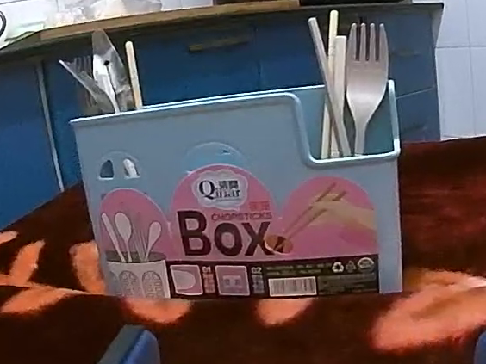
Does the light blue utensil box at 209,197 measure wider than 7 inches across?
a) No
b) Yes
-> a
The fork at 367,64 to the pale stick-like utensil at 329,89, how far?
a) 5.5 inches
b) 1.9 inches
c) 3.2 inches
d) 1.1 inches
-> d
